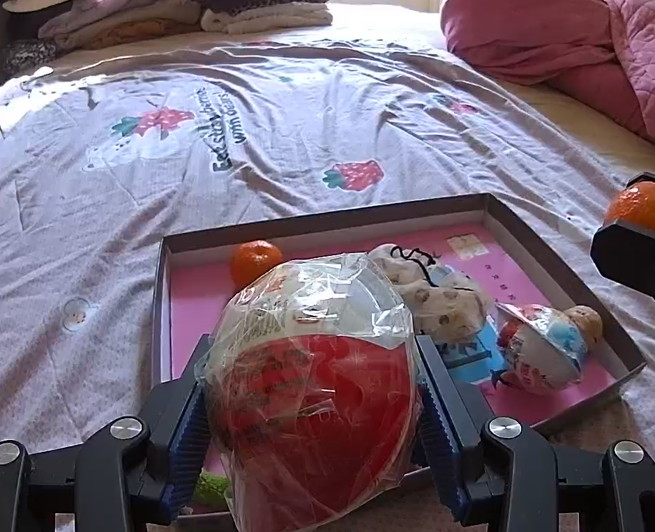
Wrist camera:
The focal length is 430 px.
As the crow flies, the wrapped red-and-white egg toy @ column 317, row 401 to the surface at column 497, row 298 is 0.28 metres.
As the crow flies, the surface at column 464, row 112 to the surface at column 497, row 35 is 0.32 metres.
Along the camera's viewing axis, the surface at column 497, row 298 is 0.32 metres out.
